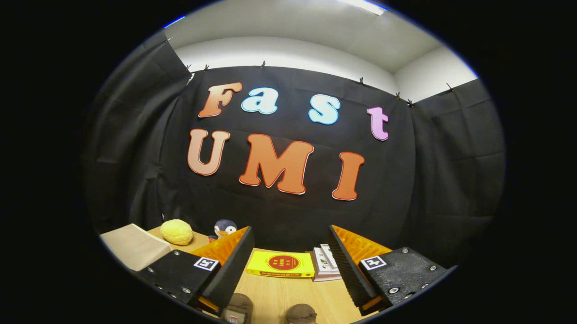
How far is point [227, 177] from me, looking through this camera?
The distance between the lens and point [227, 177] is 84.7 cm.
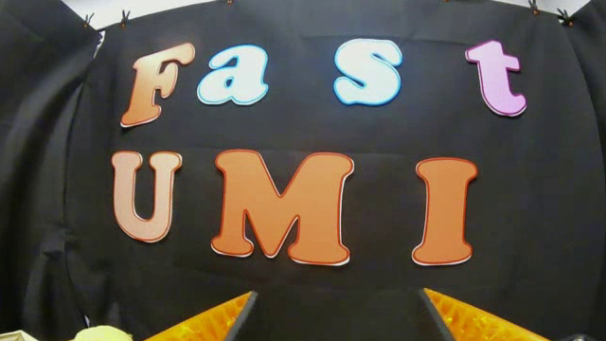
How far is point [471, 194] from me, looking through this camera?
The distance between the lens and point [471, 194] is 72.6 cm.
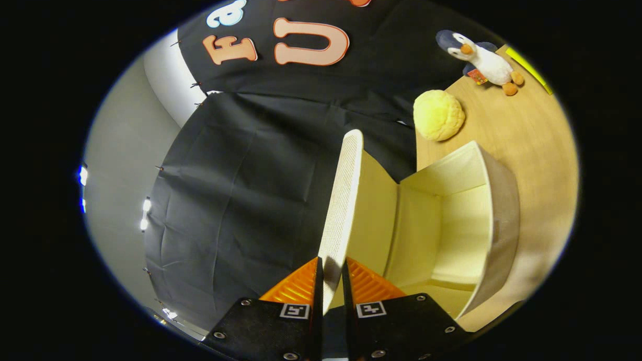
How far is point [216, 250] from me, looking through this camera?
The distance between the lens and point [216, 250] is 67.6 cm.
